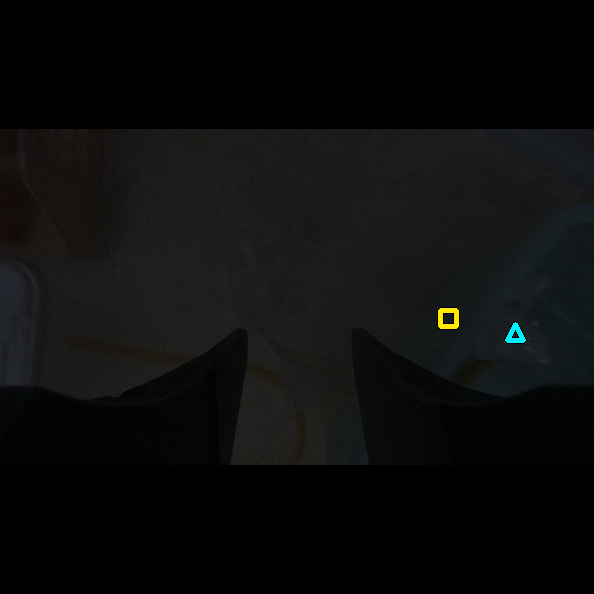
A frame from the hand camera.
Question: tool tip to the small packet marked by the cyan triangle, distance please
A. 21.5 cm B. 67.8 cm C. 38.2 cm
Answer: A

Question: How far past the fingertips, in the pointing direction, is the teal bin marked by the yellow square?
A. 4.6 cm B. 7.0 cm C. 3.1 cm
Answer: B

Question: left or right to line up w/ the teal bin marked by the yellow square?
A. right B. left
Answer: A

